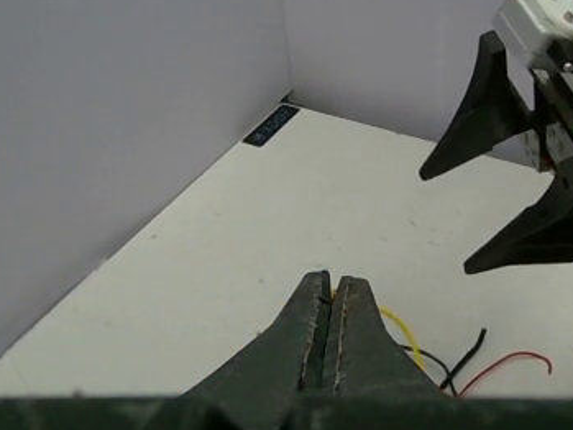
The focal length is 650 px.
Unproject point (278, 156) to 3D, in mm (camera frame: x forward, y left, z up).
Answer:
(899, 9, 80)

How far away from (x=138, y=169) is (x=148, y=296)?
15.7cm

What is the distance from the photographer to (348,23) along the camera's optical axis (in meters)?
0.90

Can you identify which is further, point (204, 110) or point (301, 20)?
point (301, 20)

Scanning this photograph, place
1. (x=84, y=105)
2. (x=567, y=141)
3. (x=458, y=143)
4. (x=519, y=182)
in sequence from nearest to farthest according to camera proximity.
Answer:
(x=567, y=141)
(x=458, y=143)
(x=84, y=105)
(x=519, y=182)

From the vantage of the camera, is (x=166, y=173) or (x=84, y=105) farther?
(x=166, y=173)

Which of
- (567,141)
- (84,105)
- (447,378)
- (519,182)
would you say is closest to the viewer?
(567,141)

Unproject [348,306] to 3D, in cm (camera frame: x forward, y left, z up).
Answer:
(12.2, -1.2, -1.7)

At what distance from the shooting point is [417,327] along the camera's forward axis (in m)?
0.65

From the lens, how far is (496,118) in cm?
44.5

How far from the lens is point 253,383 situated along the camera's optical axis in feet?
0.28

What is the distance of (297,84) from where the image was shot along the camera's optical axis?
1.02 metres

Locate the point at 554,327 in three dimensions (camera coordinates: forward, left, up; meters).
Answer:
(0.633, -0.274, -0.115)

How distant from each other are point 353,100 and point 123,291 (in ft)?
1.49

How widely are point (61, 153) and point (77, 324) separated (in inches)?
7.09

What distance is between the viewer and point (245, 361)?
0.10 metres

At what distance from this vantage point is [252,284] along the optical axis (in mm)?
725

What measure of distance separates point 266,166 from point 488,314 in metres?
0.37

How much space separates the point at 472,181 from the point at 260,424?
31.11 inches

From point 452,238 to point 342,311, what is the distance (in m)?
0.65

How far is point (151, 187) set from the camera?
2.685 feet

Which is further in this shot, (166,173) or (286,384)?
(166,173)

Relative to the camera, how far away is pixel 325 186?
0.84 metres
